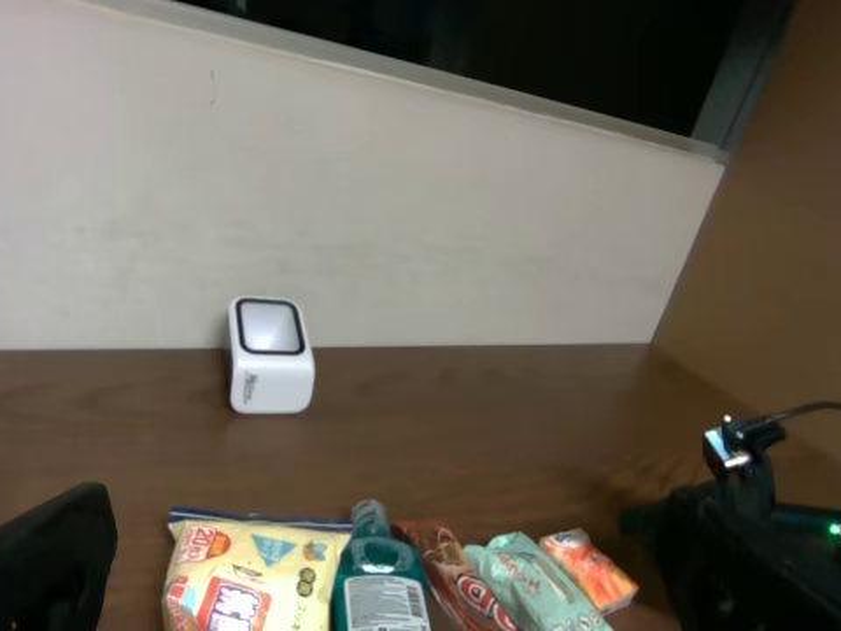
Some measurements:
Determine whether the snack bag at 251,567 is within 30in of the end-effector fingertips. Answer yes or no. Yes
Is the target, the teal packet, left or right of where the fingers are? Right
Estimate the camera's range to the bottle. Answer in inches. About 16.4in
What is the projected distance from the fingertips to the teal packet along the approach direction? Answer in inches. About 8.7in
